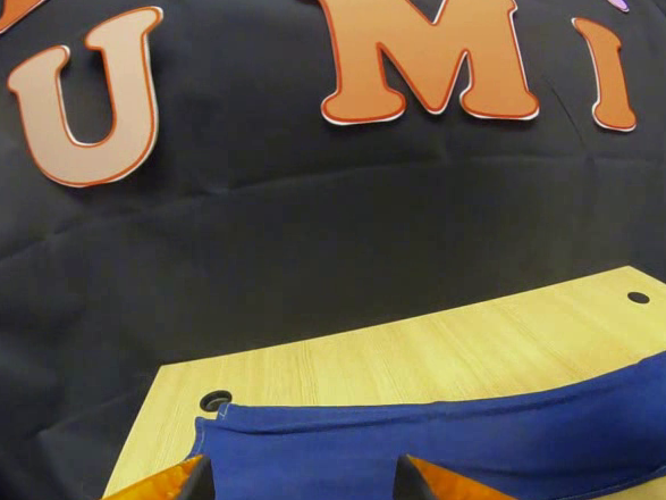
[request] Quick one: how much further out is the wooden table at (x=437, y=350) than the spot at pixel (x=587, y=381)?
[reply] 17.9 cm.
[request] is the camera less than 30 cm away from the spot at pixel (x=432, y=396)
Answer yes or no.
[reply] No.
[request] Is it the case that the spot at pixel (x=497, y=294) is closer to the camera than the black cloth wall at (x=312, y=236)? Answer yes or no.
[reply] No.
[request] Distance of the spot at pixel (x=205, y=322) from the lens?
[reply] 59.9 cm.
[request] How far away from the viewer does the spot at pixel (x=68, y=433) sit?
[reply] 48.7 cm.
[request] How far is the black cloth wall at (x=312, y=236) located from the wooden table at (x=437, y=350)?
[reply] 28.6 cm.
